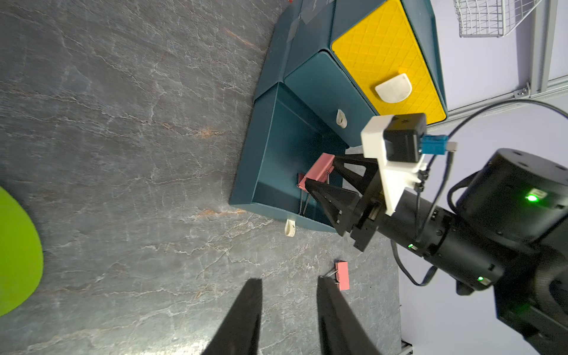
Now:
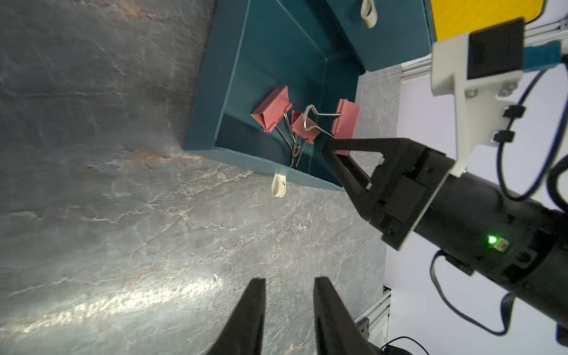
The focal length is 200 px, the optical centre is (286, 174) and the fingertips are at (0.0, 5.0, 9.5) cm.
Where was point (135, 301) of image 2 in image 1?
[195, 311]
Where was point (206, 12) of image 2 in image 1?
[244, 124]
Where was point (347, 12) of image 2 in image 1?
[329, 118]
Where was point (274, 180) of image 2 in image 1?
[286, 224]
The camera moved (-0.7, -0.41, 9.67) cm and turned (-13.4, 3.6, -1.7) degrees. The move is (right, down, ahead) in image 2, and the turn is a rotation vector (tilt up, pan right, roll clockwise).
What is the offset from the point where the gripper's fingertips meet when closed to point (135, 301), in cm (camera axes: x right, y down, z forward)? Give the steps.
In image 1: (195, 311)
Lens distortion: small
Without the rotation = (195, 311) rotated by (13.4, -3.6, 1.7) degrees = (188, 251)
Disparity in x = 188 − 135 = 53 px
Pixels from centre = 188 − 286 = -98 px
Depth = (focal length × move right − pixels from centre × move ahead) / disparity = (200 × (-0.7) − (-98) × 9.67) / 53 = (-140 − (-947.66)) / 53 = 807.66 / 53 = 15.2 cm
Right of the camera ≈ -11.6 cm
Down from the camera ≈ 9.1 cm
Offset = (right, down, depth) − fingertips = (-11.6, 9.1, 15.2) − (0.0, 5.0, 9.5) = (-11.6, 4.1, 5.7) cm
Between the fingers? no
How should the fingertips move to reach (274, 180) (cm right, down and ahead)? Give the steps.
In image 1: (286, 224)
Lens distortion: small
Without the rotation = (286, 224) rotated by (13.4, -3.6, 1.7) degrees = (273, 176)
Disparity in y = 176 − 180 = -4 px, too small to triangulate
Depth ≈ 21.2 cm
Right of the camera = (x − centre x) × depth / focal length = (274 − 286) × 21.2 / 200 = -1.3 cm
Down from the camera = (y − centre y) × depth / focal length = (180 − 174) × 21.2 / 200 = 0.6 cm
Offset = (right, down, depth) − fingertips = (-1.3, 0.6, 21.2) − (0.0, 5.0, 9.5) = (-1.3, -4.4, 11.7) cm
Between the fingers? no
